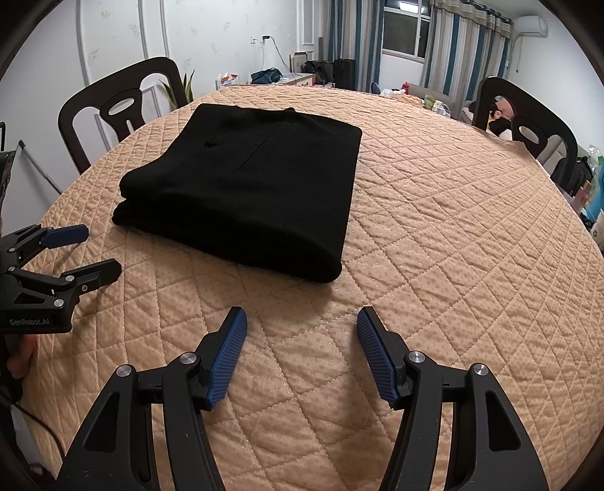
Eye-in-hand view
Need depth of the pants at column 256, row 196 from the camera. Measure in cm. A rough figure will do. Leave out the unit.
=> 15
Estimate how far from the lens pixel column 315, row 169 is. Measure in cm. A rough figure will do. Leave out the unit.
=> 17
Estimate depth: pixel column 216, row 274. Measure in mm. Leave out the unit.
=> 136
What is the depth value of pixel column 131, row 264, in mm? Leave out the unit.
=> 140
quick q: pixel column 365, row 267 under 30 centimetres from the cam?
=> Yes.
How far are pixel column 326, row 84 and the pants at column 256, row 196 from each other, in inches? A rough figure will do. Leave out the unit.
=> 139
